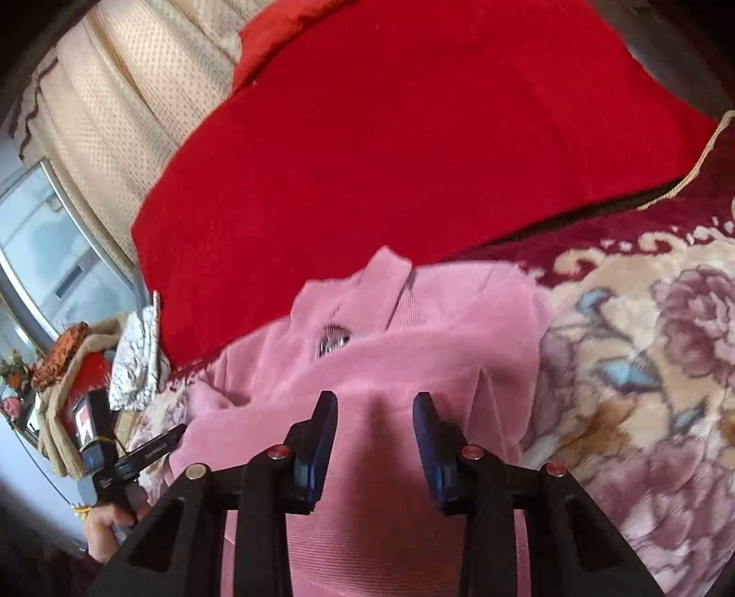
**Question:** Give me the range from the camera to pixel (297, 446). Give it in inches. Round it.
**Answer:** Roughly 3 in from the viewpoint.

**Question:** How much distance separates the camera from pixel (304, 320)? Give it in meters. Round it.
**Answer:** 0.32 m.

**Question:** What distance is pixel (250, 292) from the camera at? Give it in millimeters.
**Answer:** 475 mm.

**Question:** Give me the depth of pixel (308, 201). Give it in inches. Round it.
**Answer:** Its depth is about 16 in.

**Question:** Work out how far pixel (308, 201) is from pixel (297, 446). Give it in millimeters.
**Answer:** approx 393 mm

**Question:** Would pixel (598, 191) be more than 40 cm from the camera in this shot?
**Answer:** No.

